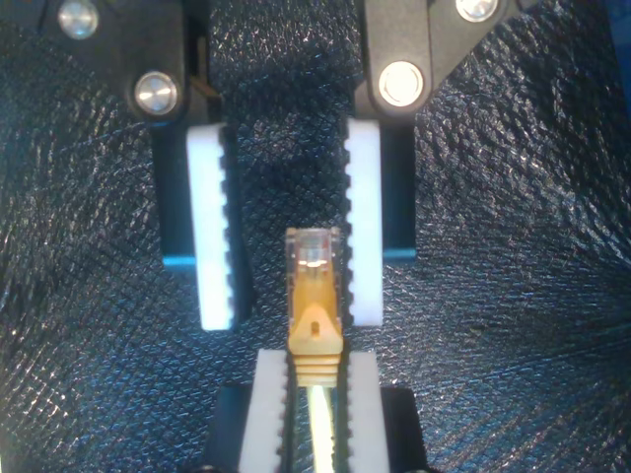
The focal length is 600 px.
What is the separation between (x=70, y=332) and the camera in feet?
1.50

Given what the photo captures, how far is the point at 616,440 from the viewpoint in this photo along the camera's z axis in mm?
435

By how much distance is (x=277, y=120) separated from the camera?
0.47 meters

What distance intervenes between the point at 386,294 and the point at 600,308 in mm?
160

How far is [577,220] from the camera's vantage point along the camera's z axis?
461mm

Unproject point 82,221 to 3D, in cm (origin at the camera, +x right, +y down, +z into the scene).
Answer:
(-18.4, -1.0, 46.3)

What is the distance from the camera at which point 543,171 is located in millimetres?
463

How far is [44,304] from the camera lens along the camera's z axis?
45.9cm

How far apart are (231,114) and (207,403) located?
0.22 meters

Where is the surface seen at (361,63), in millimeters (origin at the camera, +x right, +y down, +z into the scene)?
(30, -133, 470)

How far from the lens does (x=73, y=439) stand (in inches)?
17.63

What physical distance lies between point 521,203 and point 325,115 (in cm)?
16.4

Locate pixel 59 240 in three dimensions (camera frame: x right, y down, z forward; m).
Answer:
(-0.201, 0.005, 0.462)

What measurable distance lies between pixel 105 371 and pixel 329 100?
268 millimetres

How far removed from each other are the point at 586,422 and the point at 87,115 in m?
0.44

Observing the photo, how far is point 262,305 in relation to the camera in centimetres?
45.7

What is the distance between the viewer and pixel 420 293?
17.97 inches

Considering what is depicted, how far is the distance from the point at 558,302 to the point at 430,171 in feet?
0.45
